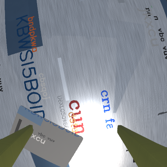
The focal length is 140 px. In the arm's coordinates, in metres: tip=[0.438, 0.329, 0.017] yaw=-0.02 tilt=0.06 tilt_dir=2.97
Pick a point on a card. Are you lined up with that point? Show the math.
Card: at (47, 138)
Where the gripper would land: (76, 122)
Gap right in the picture ≈ -0.036 m
Gap up in the picture ≈ -0.022 m
Picture right, in the arm's axes = (cos(yaw), sin(yaw)) = (cos(-0.02), sin(-0.02)) = (1.000, -0.020)
Picture up, in the arm's axes = (-sin(yaw), cos(yaw)) = (0.020, 1.000)
Move = gap right * picture right + gap up * picture up = -0.036 * (1.000, -0.020) + (-0.022) * (0.020, 1.000) = (-0.036, -0.021) m
Target = tip + move = (0.438, 0.329) + (-0.036, -0.021) = (0.402, 0.308) m
Length of the move = sqrt((-0.036)^2 + (-0.021)^2) = 0.042 m
Lined up (within 0.02 m)? 0.042 >= 0.02, so no
